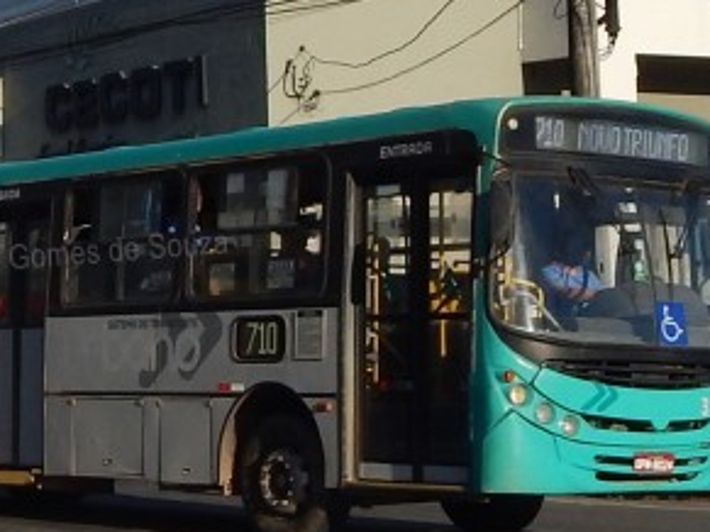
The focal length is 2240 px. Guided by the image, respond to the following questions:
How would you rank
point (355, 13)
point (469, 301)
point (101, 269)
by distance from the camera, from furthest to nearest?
point (355, 13) → point (101, 269) → point (469, 301)

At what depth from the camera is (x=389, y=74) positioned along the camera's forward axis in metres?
43.6

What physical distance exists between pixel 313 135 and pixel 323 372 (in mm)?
1807

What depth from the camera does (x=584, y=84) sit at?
2321 centimetres

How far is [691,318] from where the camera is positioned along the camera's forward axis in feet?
53.3

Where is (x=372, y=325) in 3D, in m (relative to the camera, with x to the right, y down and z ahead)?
(0.12, 0.44, 16.43)

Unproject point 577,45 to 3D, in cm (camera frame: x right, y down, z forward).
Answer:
(231, -230, 2346)

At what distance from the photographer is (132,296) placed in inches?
731

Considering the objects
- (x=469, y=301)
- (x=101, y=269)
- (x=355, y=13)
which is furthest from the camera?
(x=355, y=13)

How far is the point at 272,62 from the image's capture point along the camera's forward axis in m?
42.3

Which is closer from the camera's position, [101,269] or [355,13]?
[101,269]

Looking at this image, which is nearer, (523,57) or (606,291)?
(606,291)

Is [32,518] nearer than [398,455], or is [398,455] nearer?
[398,455]

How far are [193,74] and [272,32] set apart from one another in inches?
103

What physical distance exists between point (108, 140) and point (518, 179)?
104 feet

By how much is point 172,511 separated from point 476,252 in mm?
7047

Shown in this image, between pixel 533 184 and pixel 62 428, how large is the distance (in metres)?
5.52

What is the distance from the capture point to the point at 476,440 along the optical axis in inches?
608

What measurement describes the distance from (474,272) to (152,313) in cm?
369

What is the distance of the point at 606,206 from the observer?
1610cm

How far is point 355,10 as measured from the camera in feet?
142

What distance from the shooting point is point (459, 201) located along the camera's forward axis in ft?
52.0

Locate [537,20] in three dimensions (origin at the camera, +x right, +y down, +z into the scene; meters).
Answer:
(3.62, -4.86, 44.60)
